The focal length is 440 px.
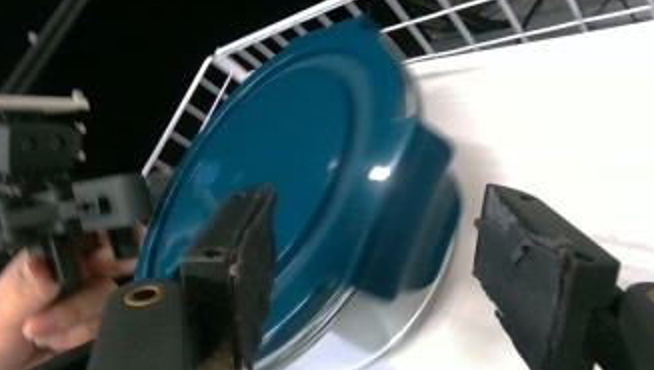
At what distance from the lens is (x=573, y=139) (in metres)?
0.372

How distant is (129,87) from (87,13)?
19.4 centimetres

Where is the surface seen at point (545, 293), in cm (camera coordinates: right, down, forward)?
(3.7, 1.9, 7.3)

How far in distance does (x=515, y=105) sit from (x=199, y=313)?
0.426 m

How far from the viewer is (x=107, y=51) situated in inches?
44.07

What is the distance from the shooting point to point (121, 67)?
1.140 m

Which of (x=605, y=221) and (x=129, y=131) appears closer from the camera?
(x=605, y=221)

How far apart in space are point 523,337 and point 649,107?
35.1cm

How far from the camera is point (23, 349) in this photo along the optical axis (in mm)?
271

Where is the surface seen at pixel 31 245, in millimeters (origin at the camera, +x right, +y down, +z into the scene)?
(-161, 33, 235)

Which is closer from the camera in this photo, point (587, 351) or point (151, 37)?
point (587, 351)

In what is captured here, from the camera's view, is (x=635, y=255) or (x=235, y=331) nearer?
(x=235, y=331)

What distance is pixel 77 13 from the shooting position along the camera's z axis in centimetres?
107.1

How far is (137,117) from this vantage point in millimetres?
1172

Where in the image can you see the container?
(301, 189)

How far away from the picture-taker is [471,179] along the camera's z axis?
1.391 feet

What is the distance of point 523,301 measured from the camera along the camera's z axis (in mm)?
81

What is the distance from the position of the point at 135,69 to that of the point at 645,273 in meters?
1.196
